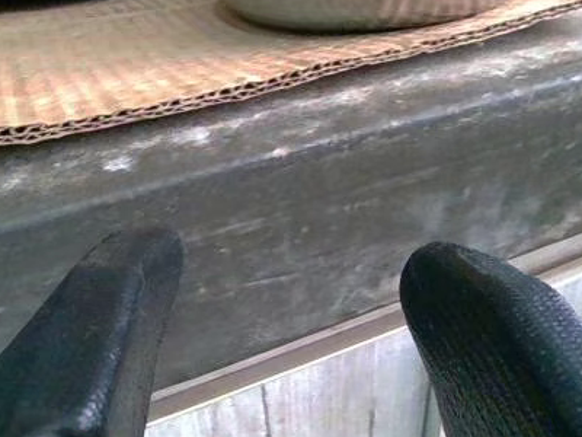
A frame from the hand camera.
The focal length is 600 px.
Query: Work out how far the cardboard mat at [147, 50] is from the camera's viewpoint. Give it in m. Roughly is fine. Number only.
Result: 0.24
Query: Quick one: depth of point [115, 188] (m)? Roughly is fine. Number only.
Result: 0.16
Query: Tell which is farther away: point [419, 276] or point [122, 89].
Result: point [122, 89]
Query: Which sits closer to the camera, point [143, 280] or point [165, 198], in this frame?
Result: point [143, 280]
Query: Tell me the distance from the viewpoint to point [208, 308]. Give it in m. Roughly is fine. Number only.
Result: 0.19
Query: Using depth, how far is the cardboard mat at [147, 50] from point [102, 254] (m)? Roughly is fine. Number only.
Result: 0.18
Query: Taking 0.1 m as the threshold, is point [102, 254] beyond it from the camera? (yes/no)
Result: No
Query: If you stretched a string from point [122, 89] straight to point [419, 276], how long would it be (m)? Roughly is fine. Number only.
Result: 0.13
